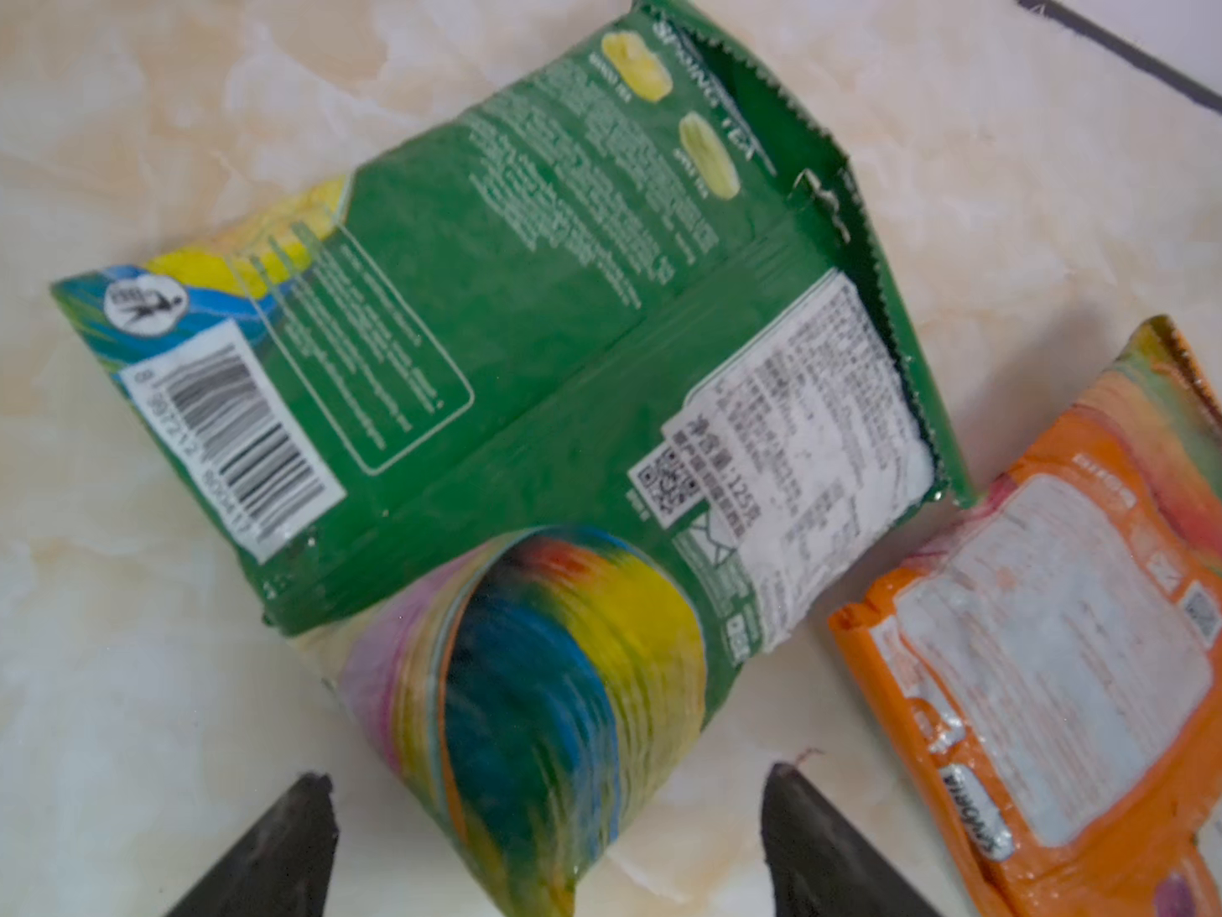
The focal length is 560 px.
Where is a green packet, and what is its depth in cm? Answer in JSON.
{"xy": [536, 400], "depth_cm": 9.7}
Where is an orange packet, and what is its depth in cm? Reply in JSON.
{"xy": [1089, 659], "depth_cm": 12.7}
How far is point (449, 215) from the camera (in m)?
0.103
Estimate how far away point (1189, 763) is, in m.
0.128
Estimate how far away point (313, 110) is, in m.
0.129
